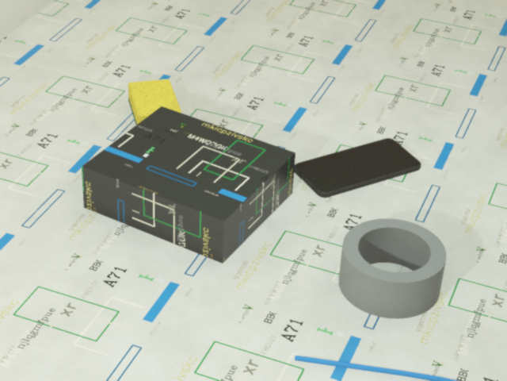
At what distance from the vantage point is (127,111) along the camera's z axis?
1449mm

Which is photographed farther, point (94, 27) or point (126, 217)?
point (94, 27)

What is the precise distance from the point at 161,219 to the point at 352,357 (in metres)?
0.270

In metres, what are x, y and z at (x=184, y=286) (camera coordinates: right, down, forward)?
(-0.072, 0.100, 1.164)

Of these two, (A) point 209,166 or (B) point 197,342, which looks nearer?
(B) point 197,342

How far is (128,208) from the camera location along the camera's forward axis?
1230 millimetres

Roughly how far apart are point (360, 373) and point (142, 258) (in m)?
0.278

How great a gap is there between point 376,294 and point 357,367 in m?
0.088

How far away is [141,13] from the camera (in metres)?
1.687

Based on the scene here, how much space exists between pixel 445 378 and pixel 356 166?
0.362 m

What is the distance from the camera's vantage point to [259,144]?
1289 millimetres

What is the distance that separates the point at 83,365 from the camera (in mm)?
1061

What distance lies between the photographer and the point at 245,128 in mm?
1426

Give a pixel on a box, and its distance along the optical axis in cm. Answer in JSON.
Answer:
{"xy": [188, 182], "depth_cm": 121.7}

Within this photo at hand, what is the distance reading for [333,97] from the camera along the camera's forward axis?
1.502 m

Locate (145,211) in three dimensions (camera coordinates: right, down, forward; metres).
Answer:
(-0.119, 0.023, 1.219)

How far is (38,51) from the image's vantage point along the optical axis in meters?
1.571

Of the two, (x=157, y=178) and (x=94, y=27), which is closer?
(x=157, y=178)
